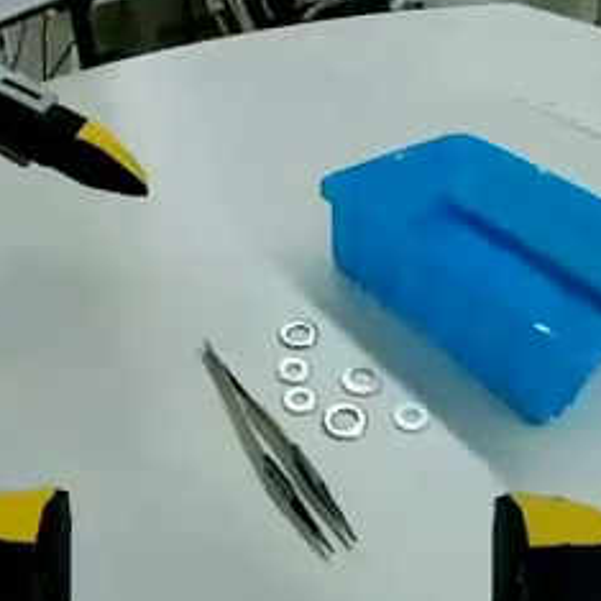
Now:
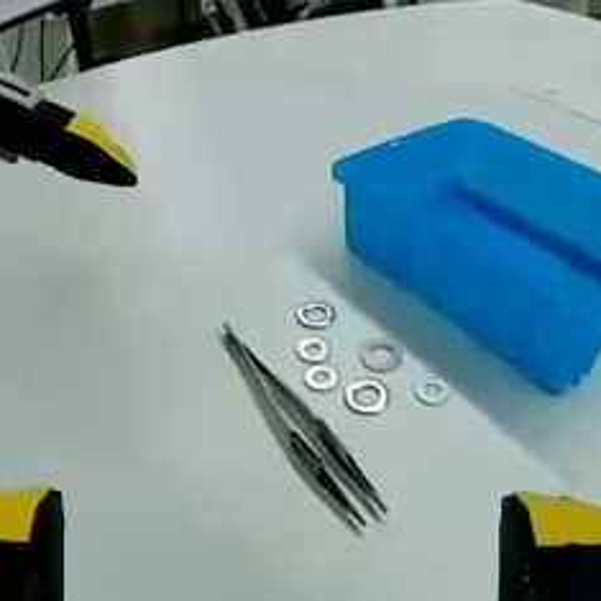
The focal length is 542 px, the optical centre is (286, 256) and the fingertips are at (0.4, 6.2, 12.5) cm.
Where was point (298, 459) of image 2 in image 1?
[271, 484]
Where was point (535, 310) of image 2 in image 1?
[521, 337]
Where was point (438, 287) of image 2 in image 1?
[424, 310]
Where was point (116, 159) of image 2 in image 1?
[127, 168]
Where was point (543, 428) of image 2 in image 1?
[524, 458]
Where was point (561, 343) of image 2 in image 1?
[546, 372]
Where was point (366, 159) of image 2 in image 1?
[356, 176]
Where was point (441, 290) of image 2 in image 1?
[426, 313]
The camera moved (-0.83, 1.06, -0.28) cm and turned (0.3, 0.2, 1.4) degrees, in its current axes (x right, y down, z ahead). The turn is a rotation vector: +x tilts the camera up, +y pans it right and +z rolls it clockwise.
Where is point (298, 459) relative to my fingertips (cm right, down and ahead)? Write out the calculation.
Same point in image 1: (271, 484)
Lens distortion: too large to triangulate
Depth ~ 20.0 cm
Right of the camera ~ 0.4 cm
Down from the camera ~ 7.9 cm
Offset = (right, down, depth) - fingertips = (0.4, 7.9, 20.0) - (0.4, 6.2, 12.5) = (0.0, 1.7, 7.5) cm
Between the fingers? no
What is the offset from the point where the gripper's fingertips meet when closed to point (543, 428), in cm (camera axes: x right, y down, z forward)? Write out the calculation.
Same point in image 1: (524, 458)
Lens distortion: too large to triangulate
Depth ~ 20.0 cm
Right of the camera ~ 10.7 cm
Down from the camera ~ 7.2 cm
Offset = (right, down, depth) - fingertips = (10.7, 7.2, 20.0) - (0.4, 6.2, 12.5) = (10.3, 1.0, 7.5) cm
Between the fingers? no
